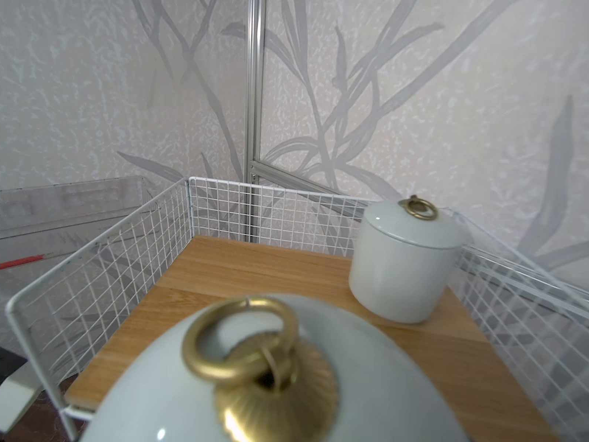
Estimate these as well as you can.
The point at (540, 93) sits 0.335 m from the camera.
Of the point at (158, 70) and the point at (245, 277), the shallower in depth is the point at (245, 277).
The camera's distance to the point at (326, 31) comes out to 0.494 m.
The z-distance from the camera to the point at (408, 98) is 0.431 m.
